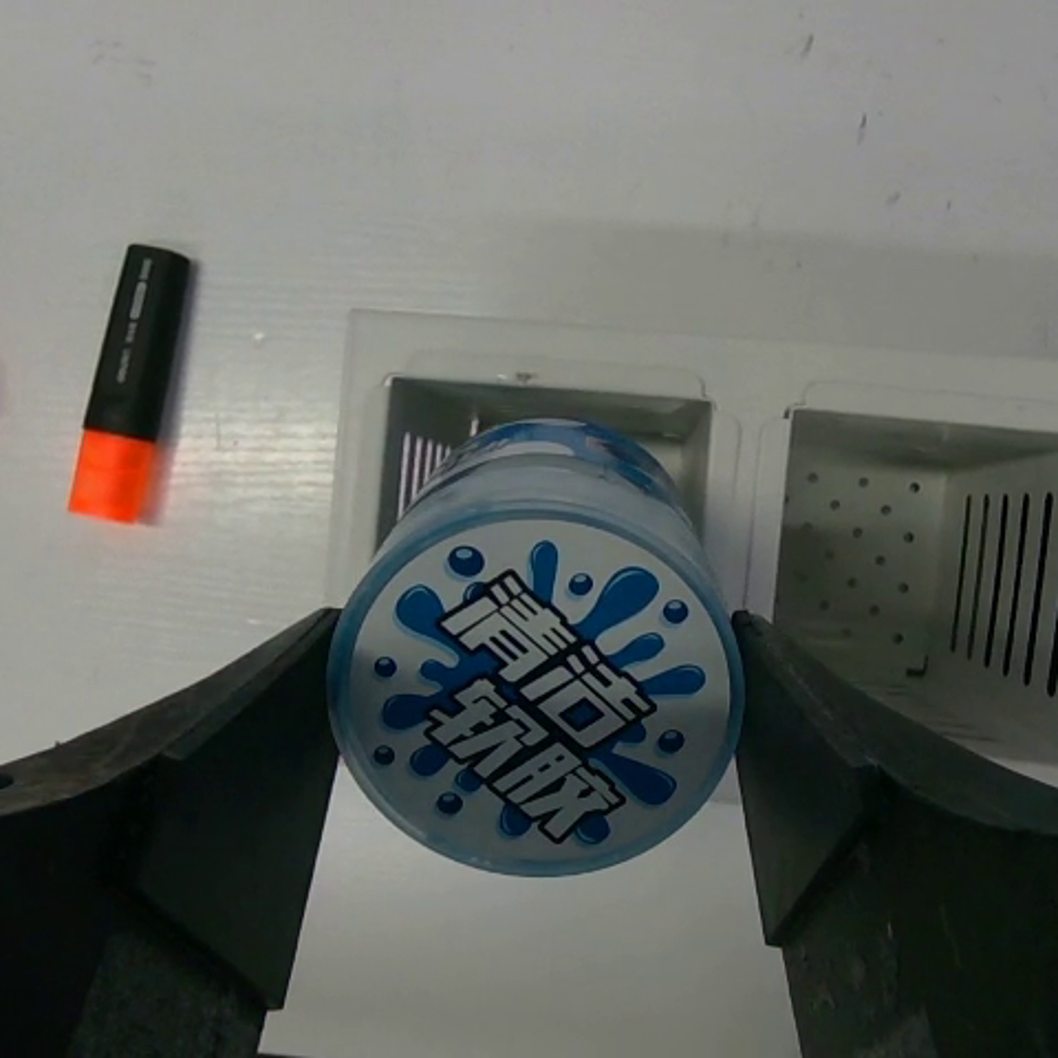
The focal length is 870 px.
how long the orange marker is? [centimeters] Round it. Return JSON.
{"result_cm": 10}

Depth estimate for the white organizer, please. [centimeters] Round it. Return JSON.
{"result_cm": 29}

